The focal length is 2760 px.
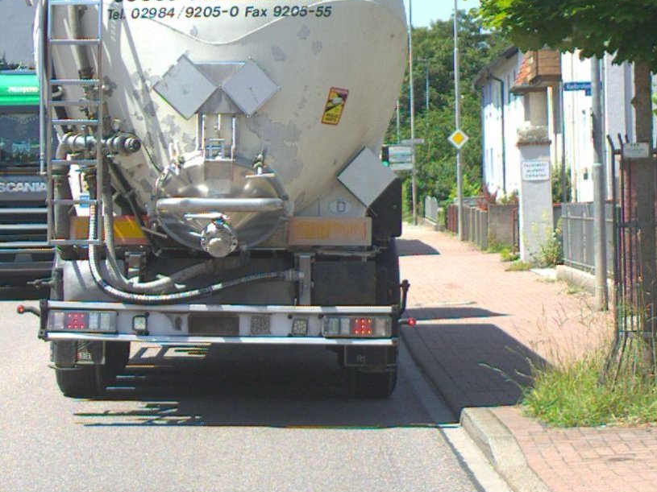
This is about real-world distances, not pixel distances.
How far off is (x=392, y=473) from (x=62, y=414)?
164 inches

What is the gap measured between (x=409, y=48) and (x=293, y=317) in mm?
1936

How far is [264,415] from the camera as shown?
62.7ft

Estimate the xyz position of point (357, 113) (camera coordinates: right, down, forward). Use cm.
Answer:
(19, -85, 1786)

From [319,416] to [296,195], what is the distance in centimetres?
211

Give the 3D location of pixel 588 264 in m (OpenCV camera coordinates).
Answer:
(3.86, 0.27, 41.31)

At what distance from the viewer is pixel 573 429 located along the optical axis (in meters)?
16.7

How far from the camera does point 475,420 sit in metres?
18.8

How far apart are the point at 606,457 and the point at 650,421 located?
4.49ft

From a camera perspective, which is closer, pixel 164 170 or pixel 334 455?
pixel 334 455

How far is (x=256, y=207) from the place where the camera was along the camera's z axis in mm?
17207

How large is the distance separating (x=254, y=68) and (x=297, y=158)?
0.66 metres

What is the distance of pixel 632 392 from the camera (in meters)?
17.1

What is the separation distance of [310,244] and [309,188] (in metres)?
0.49

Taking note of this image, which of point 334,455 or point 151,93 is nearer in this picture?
point 334,455

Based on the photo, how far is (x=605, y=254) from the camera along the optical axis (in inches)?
1539

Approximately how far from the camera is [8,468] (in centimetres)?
1538

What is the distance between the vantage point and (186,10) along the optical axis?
57.4 ft

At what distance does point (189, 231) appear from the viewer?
1816cm

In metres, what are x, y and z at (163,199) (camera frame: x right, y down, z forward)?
(-1.08, -0.30, 18.03)

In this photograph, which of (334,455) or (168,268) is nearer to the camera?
(334,455)
